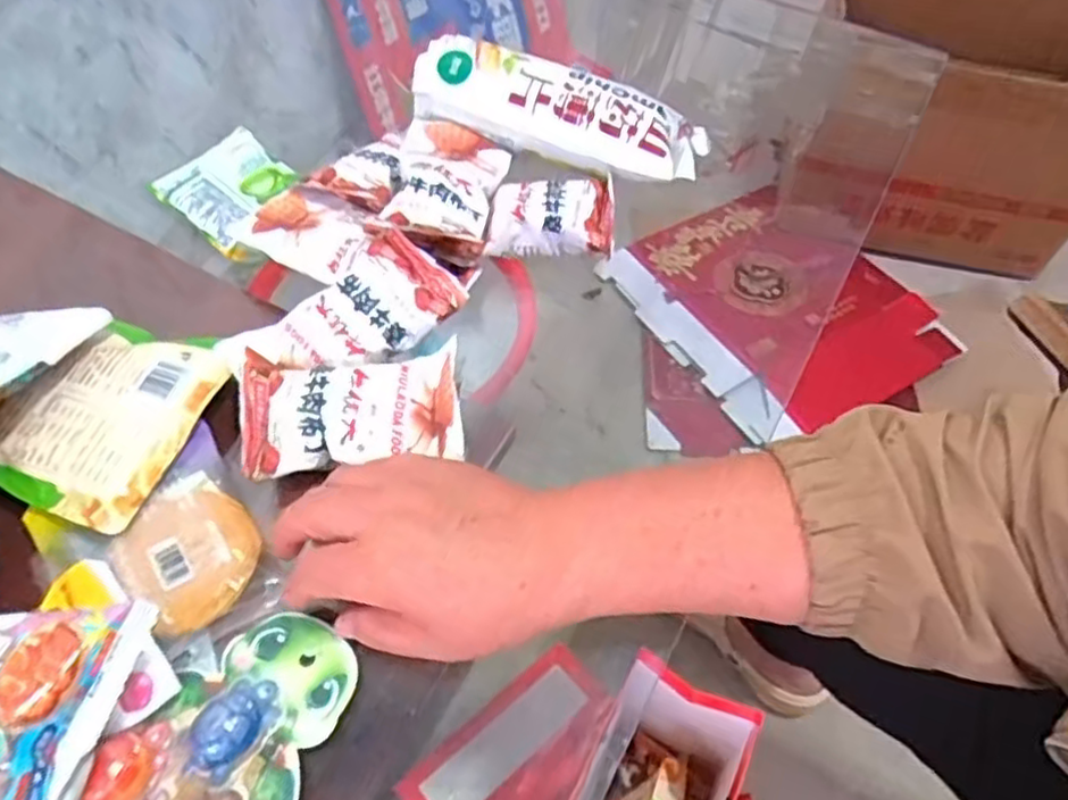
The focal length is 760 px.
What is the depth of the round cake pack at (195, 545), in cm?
38.7
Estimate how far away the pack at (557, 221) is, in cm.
51.9
